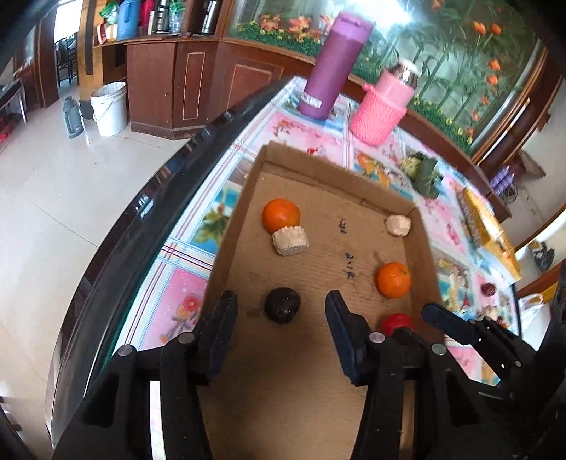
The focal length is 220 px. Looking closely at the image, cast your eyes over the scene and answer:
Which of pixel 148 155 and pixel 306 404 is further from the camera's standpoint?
pixel 148 155

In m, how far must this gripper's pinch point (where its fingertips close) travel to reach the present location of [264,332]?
0.040

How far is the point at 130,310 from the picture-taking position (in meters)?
0.125

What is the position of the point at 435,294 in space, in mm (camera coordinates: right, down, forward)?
(158, 58, 178)

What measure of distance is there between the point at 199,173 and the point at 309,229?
0.414ft

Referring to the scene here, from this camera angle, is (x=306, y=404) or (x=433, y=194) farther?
(x=433, y=194)

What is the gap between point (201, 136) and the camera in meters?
0.250

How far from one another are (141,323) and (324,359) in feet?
0.457

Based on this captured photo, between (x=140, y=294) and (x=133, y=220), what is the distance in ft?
0.226

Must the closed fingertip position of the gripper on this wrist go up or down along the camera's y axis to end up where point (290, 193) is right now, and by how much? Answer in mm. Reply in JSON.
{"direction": "up", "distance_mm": 82}

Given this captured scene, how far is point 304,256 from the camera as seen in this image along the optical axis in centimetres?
19.1

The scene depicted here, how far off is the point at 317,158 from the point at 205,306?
7.07 inches

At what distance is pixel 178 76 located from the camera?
899 millimetres

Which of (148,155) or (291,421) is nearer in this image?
(291,421)

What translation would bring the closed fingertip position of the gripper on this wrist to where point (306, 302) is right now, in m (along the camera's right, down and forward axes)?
(0.020, 0.016, 0.038)

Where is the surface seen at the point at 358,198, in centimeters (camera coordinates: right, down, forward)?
(9.2, -4.8, 24.6)

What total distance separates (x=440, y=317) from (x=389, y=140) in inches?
16.55

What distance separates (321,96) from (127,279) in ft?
1.258

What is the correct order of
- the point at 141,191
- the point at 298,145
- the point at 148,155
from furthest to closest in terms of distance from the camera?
the point at 148,155 > the point at 298,145 > the point at 141,191

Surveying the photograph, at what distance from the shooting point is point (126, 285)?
13.3 cm

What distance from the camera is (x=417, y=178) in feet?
1.070

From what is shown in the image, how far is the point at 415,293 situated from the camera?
204 mm

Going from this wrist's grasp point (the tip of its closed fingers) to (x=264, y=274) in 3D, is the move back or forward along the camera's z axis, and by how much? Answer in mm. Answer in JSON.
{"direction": "forward", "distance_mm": 41}

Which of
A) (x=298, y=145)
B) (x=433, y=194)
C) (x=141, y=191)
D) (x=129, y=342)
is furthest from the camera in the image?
(x=433, y=194)

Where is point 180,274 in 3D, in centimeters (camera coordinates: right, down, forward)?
(-7.8, 2.8, 15.4)

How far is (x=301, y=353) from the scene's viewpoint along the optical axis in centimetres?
14.6

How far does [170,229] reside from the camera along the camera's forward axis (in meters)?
0.169
